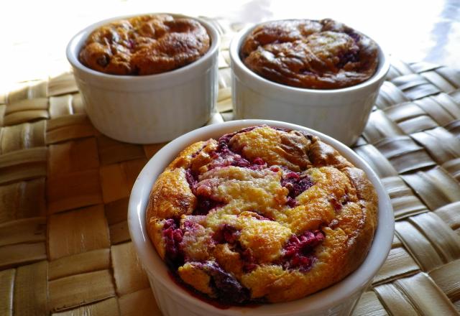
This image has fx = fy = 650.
To fit around the golden brown crust at [263, 216], the fingers should spread 2.8 in.
End to end, the white ramekin at [303, 101] spans about 2.9 in.
Judging from the image, the ramekin rim at [295, 89] is about 3.3 in long.
